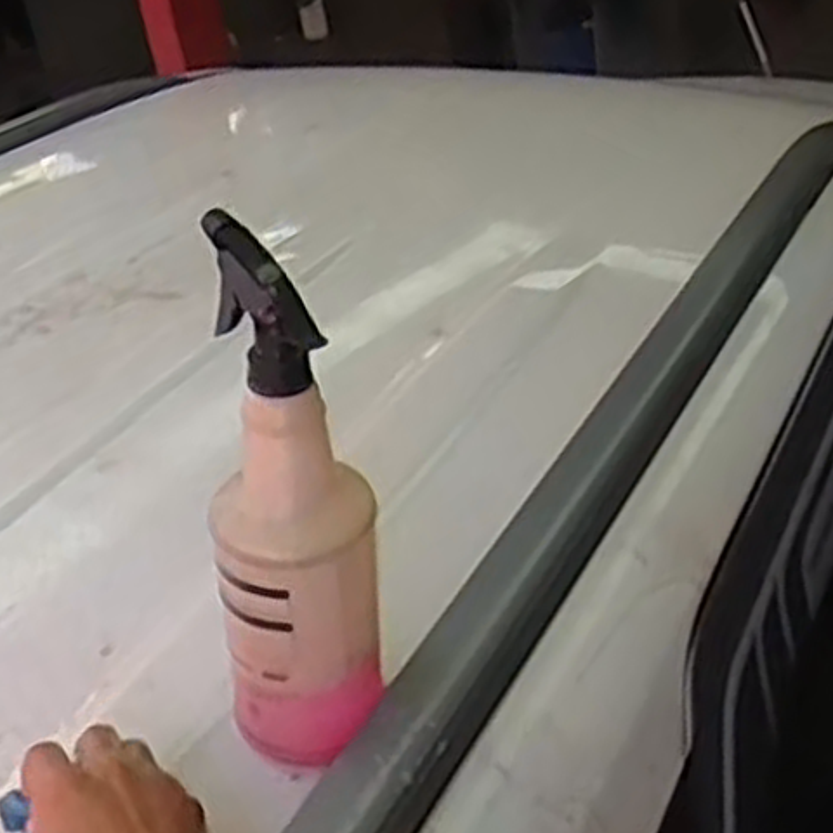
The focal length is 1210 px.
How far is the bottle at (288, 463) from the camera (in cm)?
61.3
